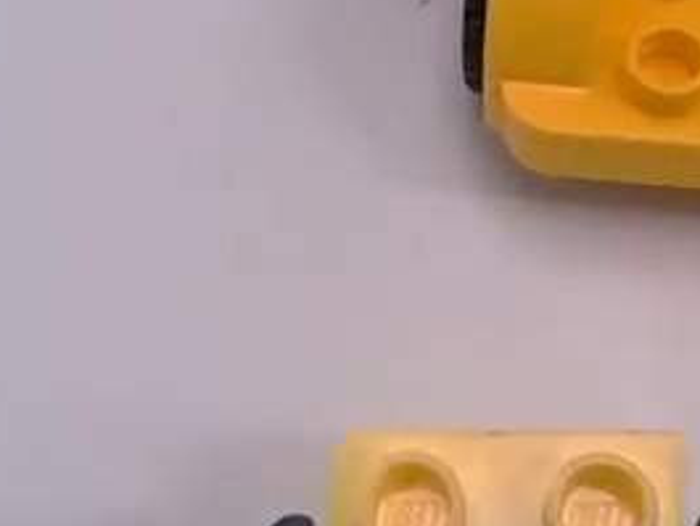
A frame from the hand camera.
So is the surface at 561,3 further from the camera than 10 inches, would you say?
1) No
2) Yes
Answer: 1
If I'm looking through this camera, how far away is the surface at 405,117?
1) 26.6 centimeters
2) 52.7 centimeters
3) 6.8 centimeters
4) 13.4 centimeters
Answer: 4
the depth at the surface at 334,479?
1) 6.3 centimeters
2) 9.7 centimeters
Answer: 2
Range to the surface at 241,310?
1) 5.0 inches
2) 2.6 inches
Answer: 1
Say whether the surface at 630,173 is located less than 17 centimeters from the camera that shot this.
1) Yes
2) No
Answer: 1
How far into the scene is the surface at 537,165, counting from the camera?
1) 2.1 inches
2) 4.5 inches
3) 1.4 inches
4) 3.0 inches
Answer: 2
